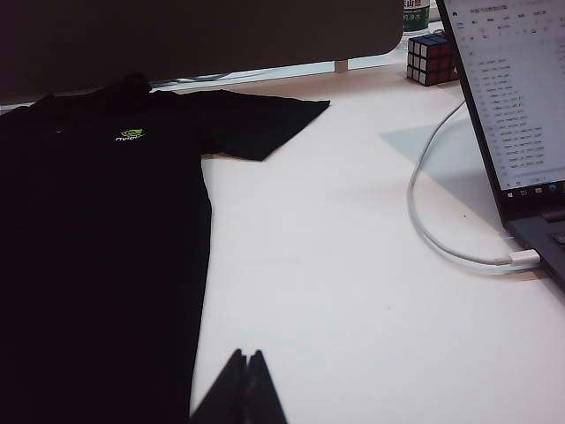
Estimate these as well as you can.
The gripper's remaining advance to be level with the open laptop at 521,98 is 0.239 m.
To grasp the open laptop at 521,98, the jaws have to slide right.
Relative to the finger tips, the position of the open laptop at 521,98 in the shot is higher.
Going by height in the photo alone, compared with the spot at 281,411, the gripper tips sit higher.
